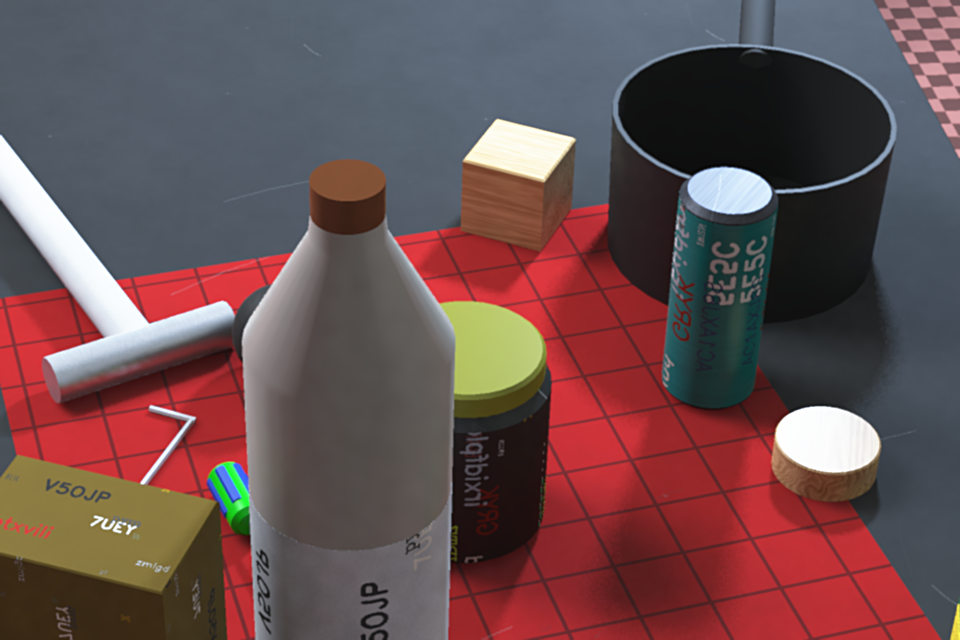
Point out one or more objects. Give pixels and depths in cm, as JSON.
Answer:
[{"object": "can", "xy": [718, 287], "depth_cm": 119.9}, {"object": "hex key", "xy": [174, 443], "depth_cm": 121.4}]

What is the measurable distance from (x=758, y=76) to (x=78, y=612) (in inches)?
25.92

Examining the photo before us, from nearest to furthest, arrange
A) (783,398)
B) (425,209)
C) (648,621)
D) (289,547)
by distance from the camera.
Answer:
1. (289,547)
2. (648,621)
3. (783,398)
4. (425,209)

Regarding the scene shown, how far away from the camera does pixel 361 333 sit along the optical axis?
876 mm

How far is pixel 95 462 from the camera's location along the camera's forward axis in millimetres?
1204

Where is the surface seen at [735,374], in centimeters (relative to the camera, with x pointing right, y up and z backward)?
(14.3, -3.0, -123.7)

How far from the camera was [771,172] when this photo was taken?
4.736 feet

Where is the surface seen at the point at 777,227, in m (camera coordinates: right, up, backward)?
(0.171, 0.053, -1.278)

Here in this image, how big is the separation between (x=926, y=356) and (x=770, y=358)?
92 millimetres

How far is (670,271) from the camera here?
51.87 inches

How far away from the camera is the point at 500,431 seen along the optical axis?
3.583 ft

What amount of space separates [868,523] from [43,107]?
2.109 ft

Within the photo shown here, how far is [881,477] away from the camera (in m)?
1.212

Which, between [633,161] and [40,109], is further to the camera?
[40,109]

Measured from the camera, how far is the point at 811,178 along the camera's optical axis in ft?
4.690

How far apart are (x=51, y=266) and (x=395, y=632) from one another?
461 millimetres

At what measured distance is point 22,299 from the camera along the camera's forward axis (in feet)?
4.334
